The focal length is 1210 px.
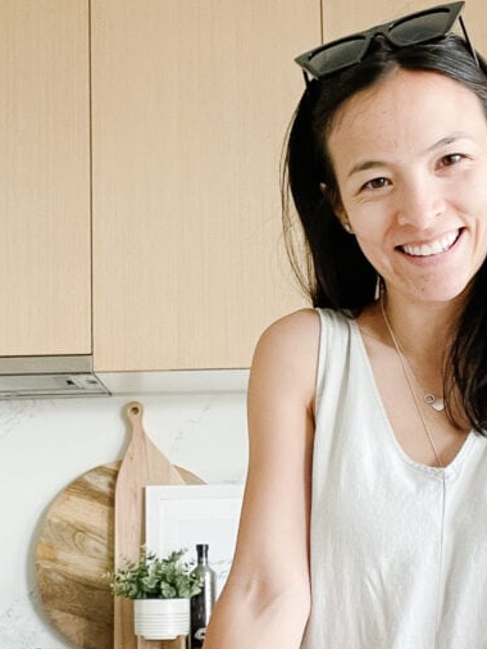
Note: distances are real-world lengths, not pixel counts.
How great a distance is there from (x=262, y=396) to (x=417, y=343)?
17cm

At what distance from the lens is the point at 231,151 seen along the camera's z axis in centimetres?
268

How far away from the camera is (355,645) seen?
112 cm

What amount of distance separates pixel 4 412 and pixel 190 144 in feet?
2.64

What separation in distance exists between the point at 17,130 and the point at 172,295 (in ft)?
1.66

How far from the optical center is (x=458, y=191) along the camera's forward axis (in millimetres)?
1114

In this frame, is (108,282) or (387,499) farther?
(108,282)

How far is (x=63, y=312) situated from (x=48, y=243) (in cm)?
16

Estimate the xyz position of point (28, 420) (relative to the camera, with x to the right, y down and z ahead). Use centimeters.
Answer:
(-52, 23, 292)

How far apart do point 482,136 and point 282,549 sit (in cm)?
43

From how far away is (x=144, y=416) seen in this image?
2915 millimetres

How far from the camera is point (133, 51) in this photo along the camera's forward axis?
272 cm

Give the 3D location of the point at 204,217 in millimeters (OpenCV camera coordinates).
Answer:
(-85, -231, 2646)

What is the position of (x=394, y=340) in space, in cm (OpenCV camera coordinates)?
(15, 2, 123)

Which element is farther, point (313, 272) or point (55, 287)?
point (55, 287)

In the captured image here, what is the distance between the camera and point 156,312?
2602 mm

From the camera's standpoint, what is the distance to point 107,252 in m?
2.63

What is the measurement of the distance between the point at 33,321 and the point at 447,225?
161 cm

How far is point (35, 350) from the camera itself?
2.58 metres

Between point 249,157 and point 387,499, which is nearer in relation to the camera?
point 387,499

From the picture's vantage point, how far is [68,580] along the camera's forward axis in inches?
111
